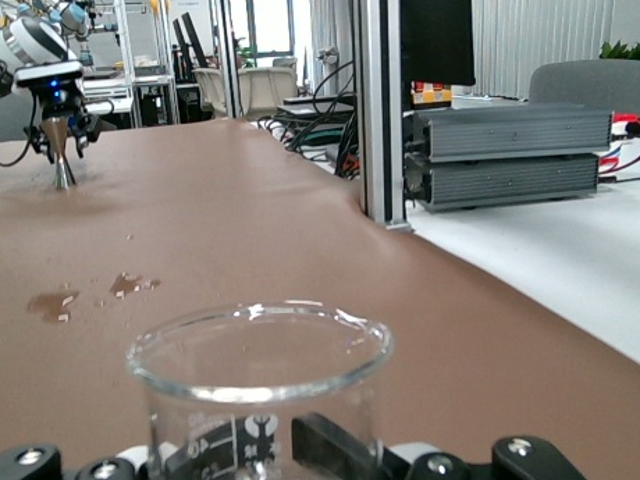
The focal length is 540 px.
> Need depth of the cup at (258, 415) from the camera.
11 centimeters
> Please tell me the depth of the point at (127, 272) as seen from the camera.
56 centimeters
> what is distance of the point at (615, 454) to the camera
28 centimeters
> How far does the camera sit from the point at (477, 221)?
67 centimeters
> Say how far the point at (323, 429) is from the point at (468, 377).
27 centimeters
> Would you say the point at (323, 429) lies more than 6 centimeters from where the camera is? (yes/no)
yes
